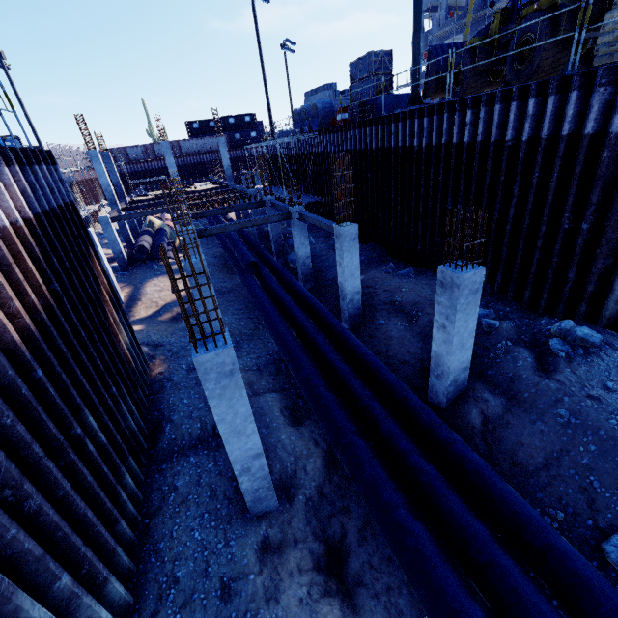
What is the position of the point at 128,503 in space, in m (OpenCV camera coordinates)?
(-3.77, 4.07, 6.46)

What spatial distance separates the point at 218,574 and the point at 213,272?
18.0m

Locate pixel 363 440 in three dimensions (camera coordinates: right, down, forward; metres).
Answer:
(1.11, 2.68, 6.28)

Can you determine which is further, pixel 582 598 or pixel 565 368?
pixel 565 368

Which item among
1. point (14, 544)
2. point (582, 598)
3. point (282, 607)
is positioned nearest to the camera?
point (14, 544)

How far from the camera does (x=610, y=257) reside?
24.2ft

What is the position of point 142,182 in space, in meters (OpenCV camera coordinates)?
(-26.45, -20.01, 49.06)

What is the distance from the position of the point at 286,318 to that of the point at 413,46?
1141 centimetres

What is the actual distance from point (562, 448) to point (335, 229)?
8.17 metres

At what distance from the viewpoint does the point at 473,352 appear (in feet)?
28.1

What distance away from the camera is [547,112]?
767 cm

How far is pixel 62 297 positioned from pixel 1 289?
173 cm

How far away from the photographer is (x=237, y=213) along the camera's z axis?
32562 mm

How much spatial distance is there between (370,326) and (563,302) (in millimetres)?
5644

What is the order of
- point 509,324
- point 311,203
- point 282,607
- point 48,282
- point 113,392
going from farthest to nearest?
point 311,203
point 509,324
point 113,392
point 48,282
point 282,607

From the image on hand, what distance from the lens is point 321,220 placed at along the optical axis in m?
12.0

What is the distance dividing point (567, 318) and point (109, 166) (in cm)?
3337

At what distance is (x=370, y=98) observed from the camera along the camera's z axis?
567 inches

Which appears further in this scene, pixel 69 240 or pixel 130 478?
pixel 69 240

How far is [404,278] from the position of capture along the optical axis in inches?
524

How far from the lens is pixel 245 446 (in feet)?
18.5

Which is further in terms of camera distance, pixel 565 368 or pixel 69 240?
pixel 69 240

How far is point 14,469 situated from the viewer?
3768 millimetres
